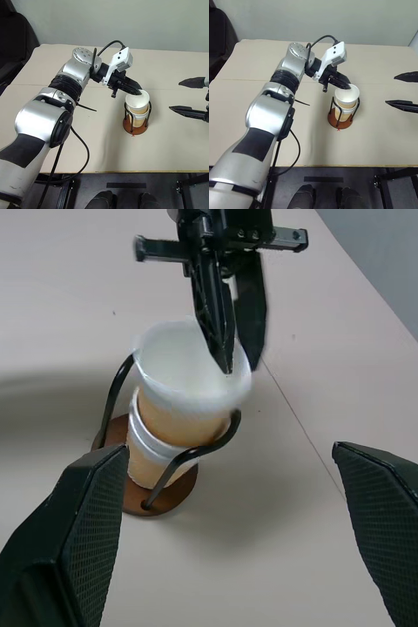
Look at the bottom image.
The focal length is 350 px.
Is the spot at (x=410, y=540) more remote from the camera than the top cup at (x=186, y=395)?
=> No
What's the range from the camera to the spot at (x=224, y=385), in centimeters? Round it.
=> 20 cm
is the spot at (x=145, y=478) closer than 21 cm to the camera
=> No
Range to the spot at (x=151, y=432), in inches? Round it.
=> 9 in
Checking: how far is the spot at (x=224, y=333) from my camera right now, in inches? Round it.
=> 8 in
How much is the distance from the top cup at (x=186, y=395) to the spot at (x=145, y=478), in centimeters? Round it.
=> 12 cm
